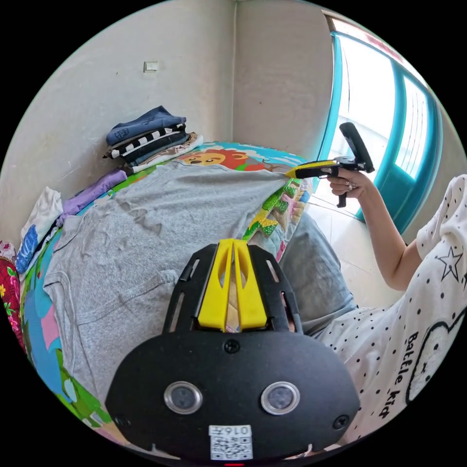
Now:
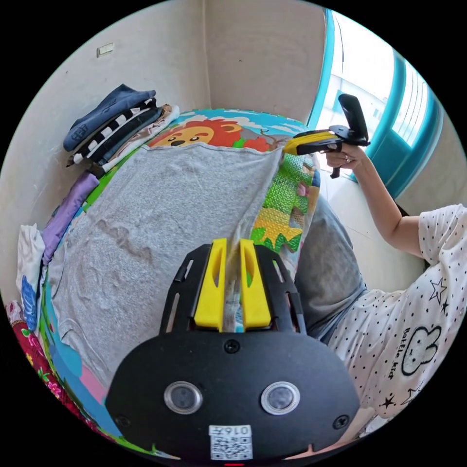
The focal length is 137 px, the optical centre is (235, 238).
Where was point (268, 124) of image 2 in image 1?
[271, 156]
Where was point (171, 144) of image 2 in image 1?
[191, 162]
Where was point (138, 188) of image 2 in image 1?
[160, 185]
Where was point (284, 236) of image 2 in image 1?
[263, 225]
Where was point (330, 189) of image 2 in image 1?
[335, 227]
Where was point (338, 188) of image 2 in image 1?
[342, 225]
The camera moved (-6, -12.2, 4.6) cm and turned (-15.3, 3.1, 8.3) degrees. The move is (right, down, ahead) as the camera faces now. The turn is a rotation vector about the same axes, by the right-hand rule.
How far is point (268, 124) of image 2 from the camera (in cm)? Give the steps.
Same point in image 1: (271, 156)
Lens distortion: too large to triangulate
Estimated depth ≈ 49.3 cm
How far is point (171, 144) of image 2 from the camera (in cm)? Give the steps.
Same point in image 1: (191, 162)
Lens distortion: too large to triangulate
Estimated depth ≈ 46.4 cm
